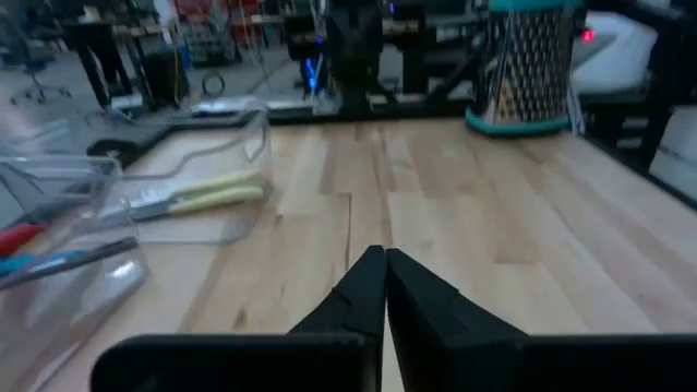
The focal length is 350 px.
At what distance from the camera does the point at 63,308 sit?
11.65 inches

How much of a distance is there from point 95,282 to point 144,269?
0.041m

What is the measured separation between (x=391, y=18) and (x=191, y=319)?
466 mm

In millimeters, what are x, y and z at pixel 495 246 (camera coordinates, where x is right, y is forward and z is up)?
(139, 330, -47)

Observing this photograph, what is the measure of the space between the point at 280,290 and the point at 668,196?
0.428 meters

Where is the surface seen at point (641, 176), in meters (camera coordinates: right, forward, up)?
(0.359, 0.424, 0.024)

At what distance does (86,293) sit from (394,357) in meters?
0.274

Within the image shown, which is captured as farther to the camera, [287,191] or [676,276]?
[287,191]

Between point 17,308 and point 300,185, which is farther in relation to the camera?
point 300,185

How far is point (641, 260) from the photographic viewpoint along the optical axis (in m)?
0.298

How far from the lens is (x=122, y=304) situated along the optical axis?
0.296 m

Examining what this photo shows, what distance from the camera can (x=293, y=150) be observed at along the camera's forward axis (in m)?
0.571

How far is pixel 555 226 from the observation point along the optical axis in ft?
1.149

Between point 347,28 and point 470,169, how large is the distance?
255mm

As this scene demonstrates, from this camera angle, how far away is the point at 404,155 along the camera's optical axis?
1.724 feet

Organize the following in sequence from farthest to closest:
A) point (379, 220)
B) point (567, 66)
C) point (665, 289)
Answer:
point (567, 66), point (379, 220), point (665, 289)

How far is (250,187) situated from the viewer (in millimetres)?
444

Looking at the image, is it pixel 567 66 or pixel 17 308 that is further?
pixel 567 66

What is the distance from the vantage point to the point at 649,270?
0.289m

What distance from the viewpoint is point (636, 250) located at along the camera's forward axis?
12.20 inches

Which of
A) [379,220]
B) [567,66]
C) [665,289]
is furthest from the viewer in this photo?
[567,66]

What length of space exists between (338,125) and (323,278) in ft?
1.346

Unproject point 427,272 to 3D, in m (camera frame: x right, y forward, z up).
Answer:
(0.019, 0.087, -0.019)
